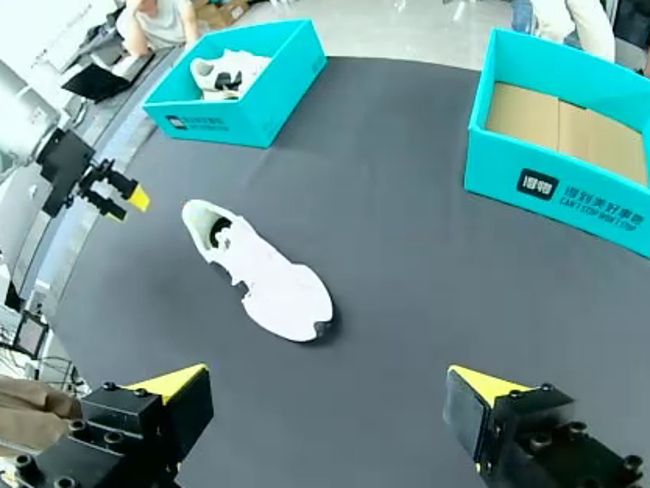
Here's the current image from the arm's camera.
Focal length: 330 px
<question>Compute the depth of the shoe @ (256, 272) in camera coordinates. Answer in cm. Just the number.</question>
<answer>46.9</answer>
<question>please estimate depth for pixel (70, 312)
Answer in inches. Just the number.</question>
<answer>26.7</answer>
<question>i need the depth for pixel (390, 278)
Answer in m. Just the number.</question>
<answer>0.468</answer>
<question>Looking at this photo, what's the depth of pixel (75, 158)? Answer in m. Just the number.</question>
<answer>0.353</answer>
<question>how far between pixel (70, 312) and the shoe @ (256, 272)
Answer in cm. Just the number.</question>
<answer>64.2</answer>
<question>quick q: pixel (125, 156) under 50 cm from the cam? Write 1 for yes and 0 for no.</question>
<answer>0</answer>
